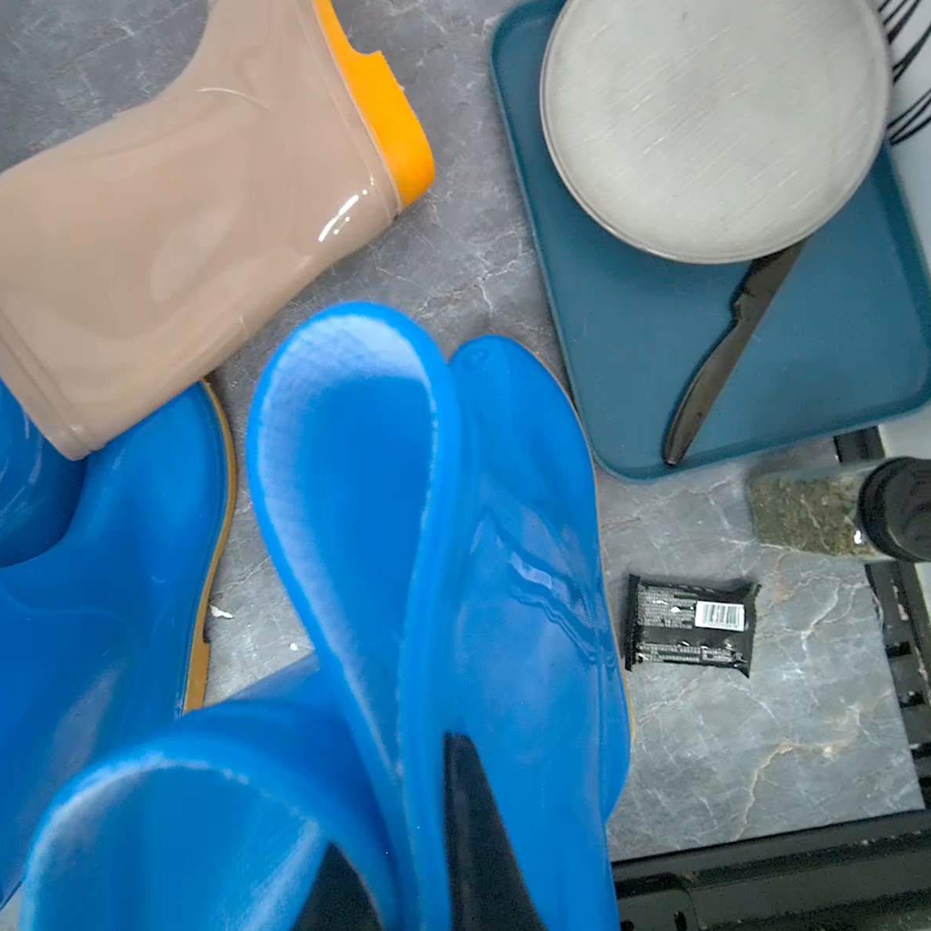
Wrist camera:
distance, fingertips to the knife:
33.1 cm
gripper move toward the grey plate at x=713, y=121:
18.7 cm to the right, 12.3 cm up and 32.8 cm forward
fingertip-to-jar distance:
25.1 cm
axial distance tip to the black packet:
18.3 cm
the teal tray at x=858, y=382 depth value:
32.5 cm
